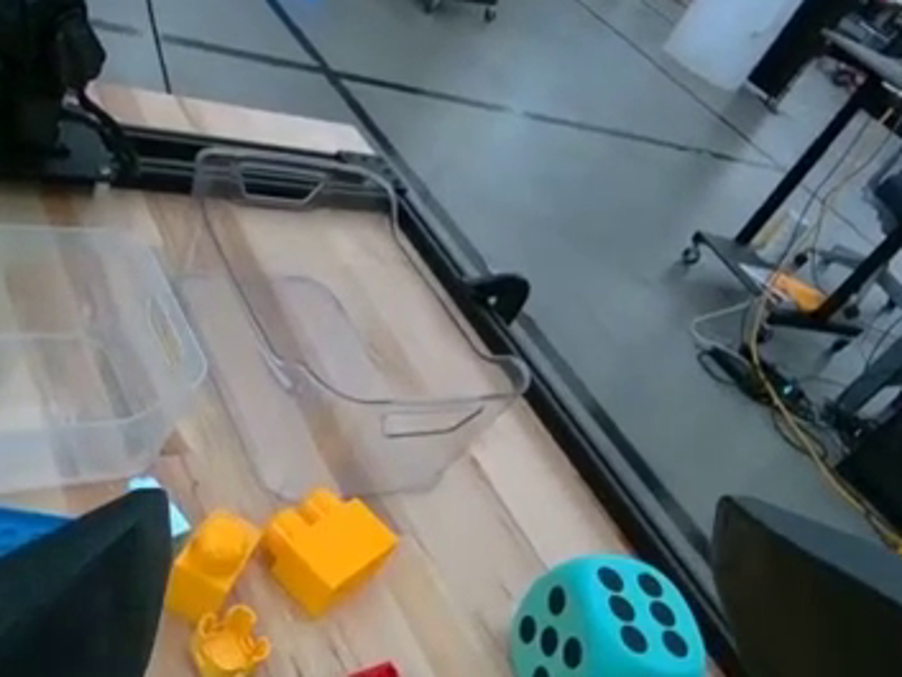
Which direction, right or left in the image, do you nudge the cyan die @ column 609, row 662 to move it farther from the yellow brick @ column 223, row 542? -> right
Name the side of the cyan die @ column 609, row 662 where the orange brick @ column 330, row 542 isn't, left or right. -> right
